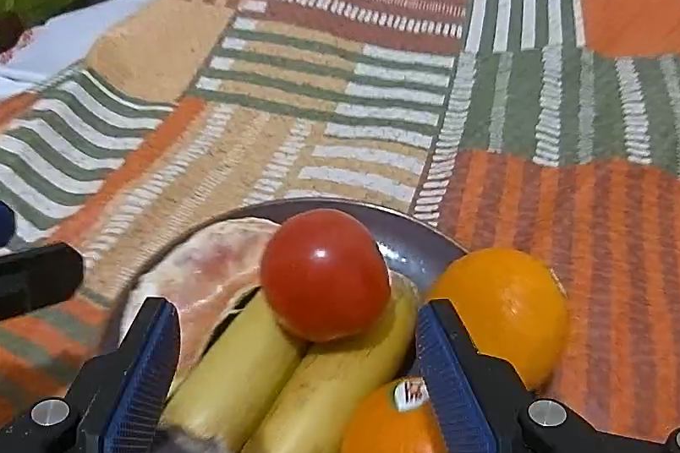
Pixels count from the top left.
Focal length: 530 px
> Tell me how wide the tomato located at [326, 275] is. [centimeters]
I'd say 4.6 centimeters.
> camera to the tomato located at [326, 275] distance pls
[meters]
Looks like 0.179 meters.
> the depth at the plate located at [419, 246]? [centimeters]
25.2 centimeters, roughly.
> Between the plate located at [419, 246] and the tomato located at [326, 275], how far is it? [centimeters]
I'd say 8.9 centimeters.
